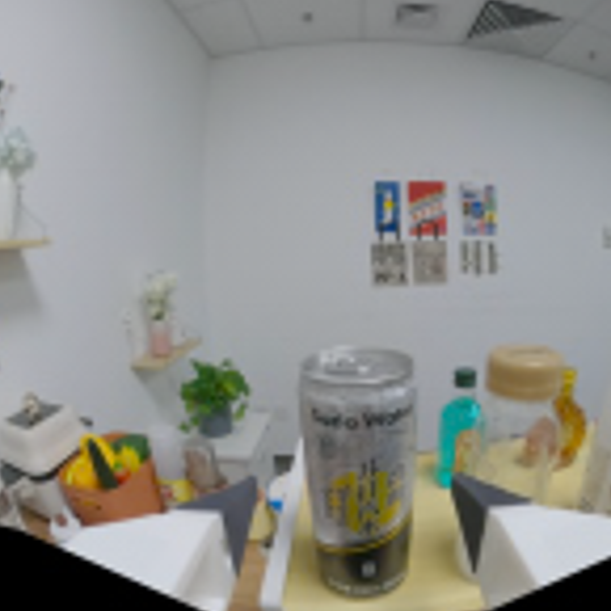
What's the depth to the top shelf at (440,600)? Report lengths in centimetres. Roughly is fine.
15 centimetres
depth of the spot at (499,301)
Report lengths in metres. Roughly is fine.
1.85 metres
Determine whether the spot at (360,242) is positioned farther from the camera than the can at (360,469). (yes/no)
yes
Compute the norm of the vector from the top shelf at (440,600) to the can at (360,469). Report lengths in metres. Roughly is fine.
0.11 metres
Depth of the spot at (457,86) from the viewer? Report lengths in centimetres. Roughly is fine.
172 centimetres
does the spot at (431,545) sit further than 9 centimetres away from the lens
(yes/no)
yes
